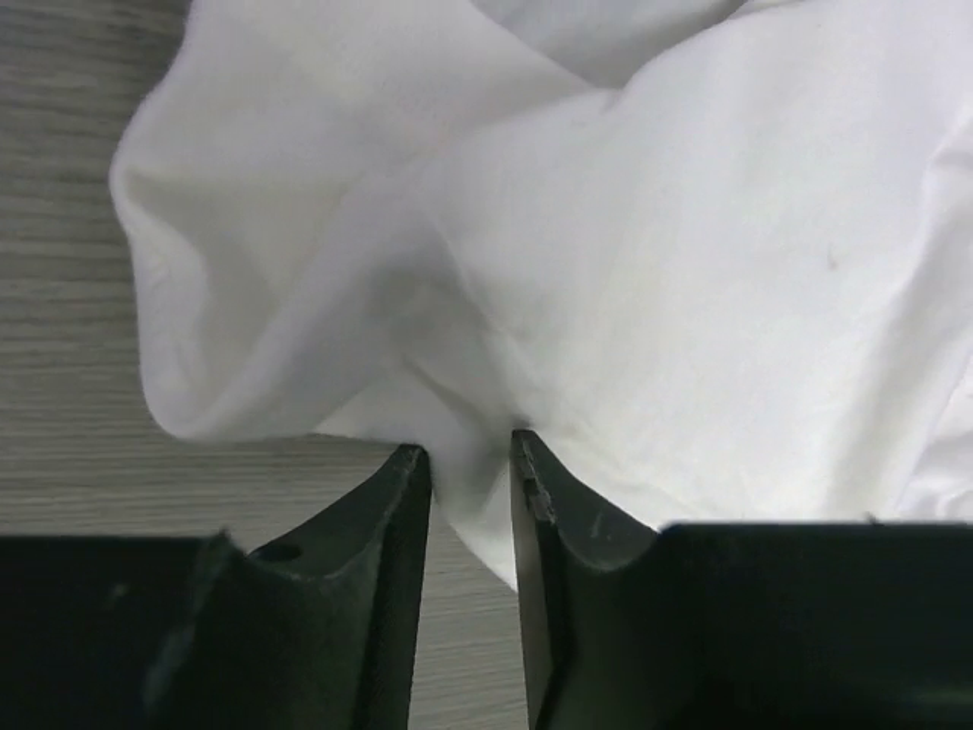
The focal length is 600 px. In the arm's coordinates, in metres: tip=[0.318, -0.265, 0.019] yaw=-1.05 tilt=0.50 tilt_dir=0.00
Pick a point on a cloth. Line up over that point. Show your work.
Cloth: at (456, 274)
Spot straight below the gripper: (474, 441)
Error right in the picture: about -0.005 m
Error up in the picture: about 0.044 m
Picture right, in the arm's axes = (cos(yaw), sin(yaw)) = (cos(-1.05), sin(-1.05)) = (0.498, -0.867)
Picture up, in the arm's axes = (-sin(yaw), cos(yaw)) = (0.867, 0.498)
Move = error right * picture right + error up * picture up = -0.005 * (0.498, -0.867) + 0.044 * (0.867, 0.498) = (0.036, 0.026) m
Goal = tip + move = (0.318, -0.265) + (0.036, 0.026) = (0.354, -0.239) m
Distance to move = sqrt(0.036^2 + 0.026^2) = 0.044 m
Lined up already (within 0.02 m)? 0.044 >= 0.02, so no
